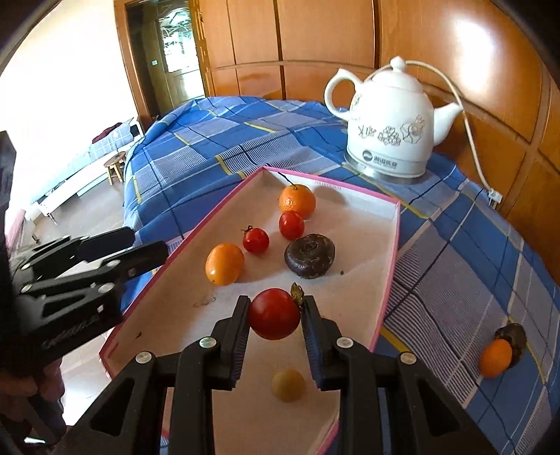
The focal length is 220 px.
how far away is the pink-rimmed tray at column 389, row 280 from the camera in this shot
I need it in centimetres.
Roughly 15.6 cm from the viewpoint.

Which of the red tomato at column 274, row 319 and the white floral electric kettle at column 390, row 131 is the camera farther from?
That would be the white floral electric kettle.

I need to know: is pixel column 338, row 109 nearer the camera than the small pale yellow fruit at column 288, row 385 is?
No

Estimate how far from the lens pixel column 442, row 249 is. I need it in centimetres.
The depth is 19.9 cm.

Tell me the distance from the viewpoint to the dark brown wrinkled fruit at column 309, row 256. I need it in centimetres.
Maybe 18.2 cm.

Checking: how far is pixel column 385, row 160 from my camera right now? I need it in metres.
It's about 0.269 m away.

